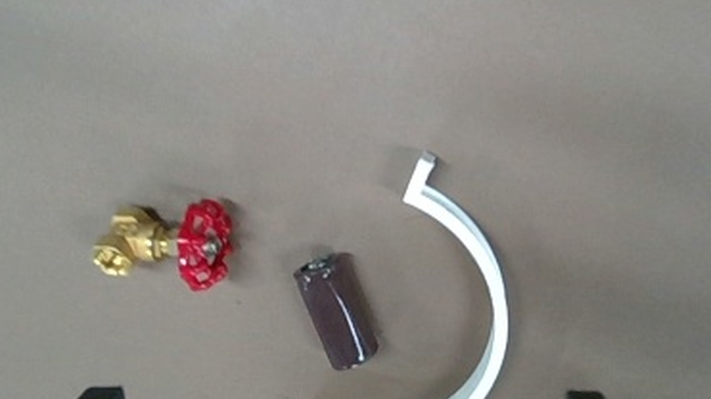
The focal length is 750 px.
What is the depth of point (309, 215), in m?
0.44
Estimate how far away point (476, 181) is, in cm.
42.7
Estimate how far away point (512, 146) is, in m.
0.42
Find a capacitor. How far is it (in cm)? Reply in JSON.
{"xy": [336, 313], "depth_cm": 42.4}
